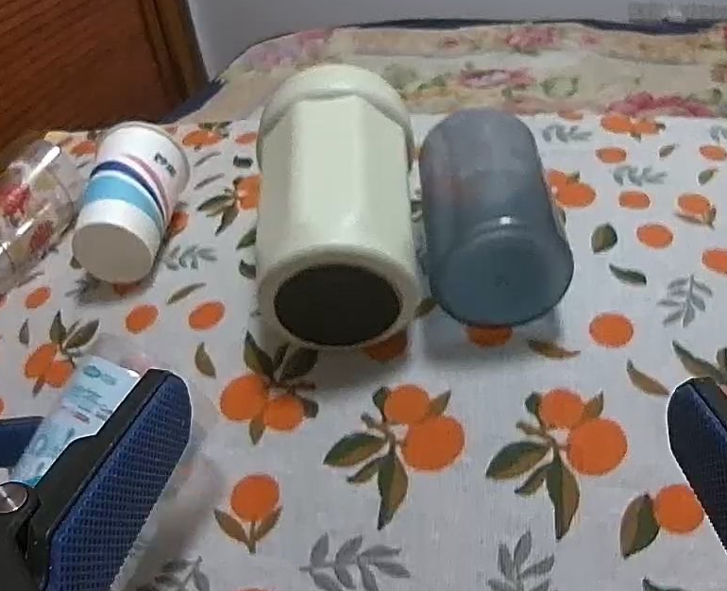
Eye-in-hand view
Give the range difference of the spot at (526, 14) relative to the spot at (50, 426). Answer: 178.5 cm
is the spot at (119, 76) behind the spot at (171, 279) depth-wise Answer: yes
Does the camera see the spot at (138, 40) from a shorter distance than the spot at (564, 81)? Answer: no
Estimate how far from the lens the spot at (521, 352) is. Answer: 25.3 cm
